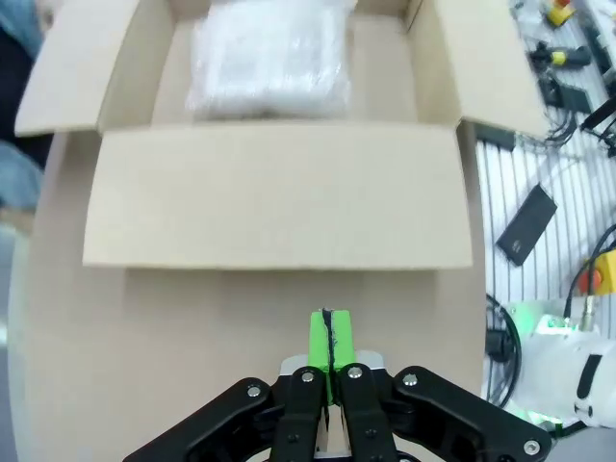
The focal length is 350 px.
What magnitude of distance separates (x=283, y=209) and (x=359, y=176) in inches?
2.62

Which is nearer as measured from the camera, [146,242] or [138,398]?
[146,242]

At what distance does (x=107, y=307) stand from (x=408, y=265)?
338 millimetres

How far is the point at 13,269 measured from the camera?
112.4 cm

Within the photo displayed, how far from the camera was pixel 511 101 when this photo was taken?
29.8 centimetres

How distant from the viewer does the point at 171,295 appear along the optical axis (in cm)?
36.5

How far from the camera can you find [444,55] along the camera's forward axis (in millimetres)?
315

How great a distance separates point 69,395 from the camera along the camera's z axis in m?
0.338

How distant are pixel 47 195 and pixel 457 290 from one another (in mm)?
547

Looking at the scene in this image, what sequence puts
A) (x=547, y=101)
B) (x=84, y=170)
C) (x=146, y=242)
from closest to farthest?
(x=146, y=242) → (x=84, y=170) → (x=547, y=101)

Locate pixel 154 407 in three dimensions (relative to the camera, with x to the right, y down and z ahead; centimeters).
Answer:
(-18.1, 18.5, 34.1)

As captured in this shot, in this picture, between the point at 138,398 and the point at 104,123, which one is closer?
the point at 104,123

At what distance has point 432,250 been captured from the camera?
0.847ft

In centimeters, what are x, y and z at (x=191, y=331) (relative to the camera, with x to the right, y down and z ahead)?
(-13.3, 9.4, 35.8)

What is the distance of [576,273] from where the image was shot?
50.7 cm

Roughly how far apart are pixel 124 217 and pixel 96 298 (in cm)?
16.7

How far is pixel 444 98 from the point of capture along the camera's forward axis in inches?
12.81

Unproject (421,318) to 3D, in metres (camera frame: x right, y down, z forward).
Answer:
(0.119, 0.079, 0.365)

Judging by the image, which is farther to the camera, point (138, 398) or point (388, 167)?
point (138, 398)

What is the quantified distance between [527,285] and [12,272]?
1.791 meters

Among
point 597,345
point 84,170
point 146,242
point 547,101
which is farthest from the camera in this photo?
point 547,101

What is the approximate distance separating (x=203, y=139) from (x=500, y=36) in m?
0.350

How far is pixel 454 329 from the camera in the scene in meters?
0.363
